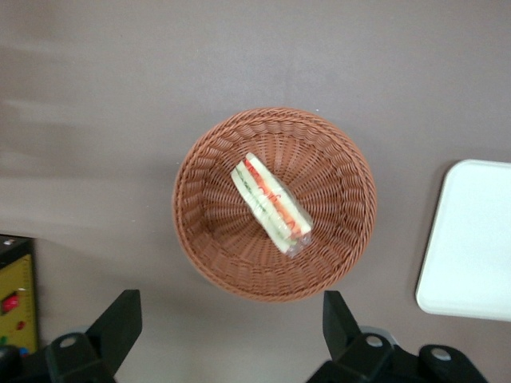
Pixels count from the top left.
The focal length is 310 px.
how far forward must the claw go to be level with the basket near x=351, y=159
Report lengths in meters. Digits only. 0.274
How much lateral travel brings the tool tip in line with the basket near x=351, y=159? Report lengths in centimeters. 14.3 to the right
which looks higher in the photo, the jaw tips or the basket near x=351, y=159 the basket near x=351, y=159
